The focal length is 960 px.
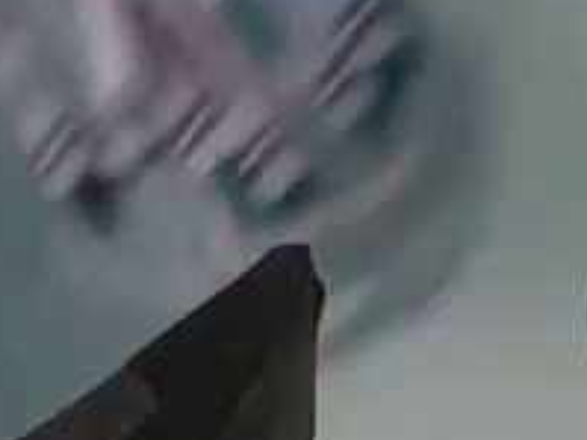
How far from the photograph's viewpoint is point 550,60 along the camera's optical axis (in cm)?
17.4

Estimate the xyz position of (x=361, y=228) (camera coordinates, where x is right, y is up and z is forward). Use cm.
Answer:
(1.3, -0.1, 18.0)

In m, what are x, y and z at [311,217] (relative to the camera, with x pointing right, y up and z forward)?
(0.004, 0.001, 0.180)

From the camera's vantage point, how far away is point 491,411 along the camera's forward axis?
0.185m

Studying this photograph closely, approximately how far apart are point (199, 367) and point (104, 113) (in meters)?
0.117

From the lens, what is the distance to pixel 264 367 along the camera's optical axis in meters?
0.078

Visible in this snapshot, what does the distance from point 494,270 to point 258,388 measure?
113mm

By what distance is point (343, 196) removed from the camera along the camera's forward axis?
179 millimetres

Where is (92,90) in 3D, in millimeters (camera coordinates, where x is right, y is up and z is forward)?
(-38, 25, 186)

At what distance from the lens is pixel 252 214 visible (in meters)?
0.183

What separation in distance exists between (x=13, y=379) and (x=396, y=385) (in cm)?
7.7

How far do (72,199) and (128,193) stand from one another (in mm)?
11

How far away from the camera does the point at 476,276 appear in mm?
182

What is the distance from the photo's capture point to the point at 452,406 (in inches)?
7.35

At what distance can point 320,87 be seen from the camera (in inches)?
6.93

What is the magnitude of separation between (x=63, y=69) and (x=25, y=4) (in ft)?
0.048

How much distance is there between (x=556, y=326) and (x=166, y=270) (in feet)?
0.246

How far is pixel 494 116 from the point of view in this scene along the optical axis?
177mm

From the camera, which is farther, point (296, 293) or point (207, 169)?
point (207, 169)

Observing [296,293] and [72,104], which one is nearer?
[296,293]
